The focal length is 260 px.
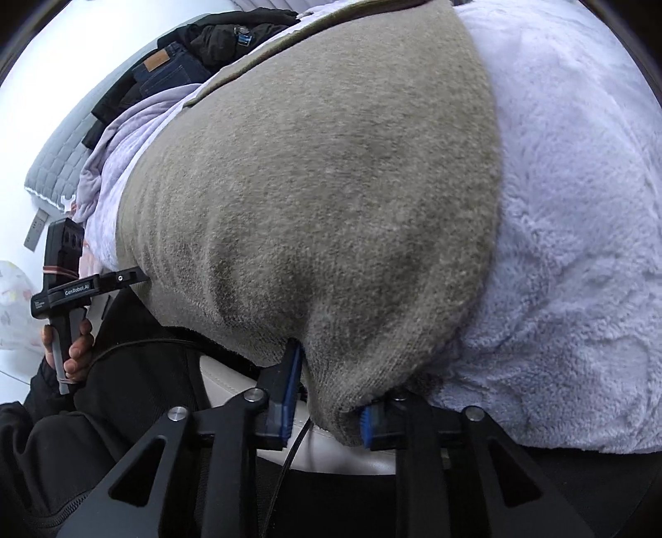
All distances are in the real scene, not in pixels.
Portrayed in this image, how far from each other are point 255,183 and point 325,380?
3.24 inches

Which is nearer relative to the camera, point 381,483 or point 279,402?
point 279,402

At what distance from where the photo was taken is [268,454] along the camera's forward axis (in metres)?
0.145

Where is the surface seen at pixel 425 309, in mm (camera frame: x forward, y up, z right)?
(65, -7, 27)

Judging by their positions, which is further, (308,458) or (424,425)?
(308,458)

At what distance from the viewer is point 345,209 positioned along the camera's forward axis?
74mm

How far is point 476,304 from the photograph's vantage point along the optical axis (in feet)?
0.198

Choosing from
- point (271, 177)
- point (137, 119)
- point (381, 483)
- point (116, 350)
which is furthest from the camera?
point (137, 119)

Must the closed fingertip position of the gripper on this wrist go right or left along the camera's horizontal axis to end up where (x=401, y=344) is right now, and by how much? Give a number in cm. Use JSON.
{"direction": "right", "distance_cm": 2.1}

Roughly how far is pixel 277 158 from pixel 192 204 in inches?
2.39

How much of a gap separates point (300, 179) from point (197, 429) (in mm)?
89

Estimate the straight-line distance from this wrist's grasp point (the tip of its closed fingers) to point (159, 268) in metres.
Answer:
0.132

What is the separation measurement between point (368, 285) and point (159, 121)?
34.50 inches

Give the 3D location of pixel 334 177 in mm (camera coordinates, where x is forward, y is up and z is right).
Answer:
(76, 34, 3)

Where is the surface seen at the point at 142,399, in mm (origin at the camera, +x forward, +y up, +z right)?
(174, -108, -169)

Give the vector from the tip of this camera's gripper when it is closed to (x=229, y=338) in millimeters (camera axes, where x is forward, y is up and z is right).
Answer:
(4, 6, -54)

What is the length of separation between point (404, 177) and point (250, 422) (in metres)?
0.085

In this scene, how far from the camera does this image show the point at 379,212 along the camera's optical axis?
0.068 metres

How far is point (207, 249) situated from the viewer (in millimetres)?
108

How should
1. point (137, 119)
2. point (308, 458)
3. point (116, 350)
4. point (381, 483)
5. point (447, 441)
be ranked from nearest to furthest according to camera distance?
point (447, 441)
point (381, 483)
point (308, 458)
point (116, 350)
point (137, 119)

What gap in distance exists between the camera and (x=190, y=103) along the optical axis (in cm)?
29.3

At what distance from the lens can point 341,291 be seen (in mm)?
77

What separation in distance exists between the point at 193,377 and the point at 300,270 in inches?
7.99

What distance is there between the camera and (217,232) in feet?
0.337

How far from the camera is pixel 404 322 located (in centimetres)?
6.9

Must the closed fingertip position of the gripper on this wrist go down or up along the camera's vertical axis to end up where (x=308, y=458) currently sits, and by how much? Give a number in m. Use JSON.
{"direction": "down", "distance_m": 0.081}

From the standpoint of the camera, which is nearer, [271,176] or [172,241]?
[271,176]
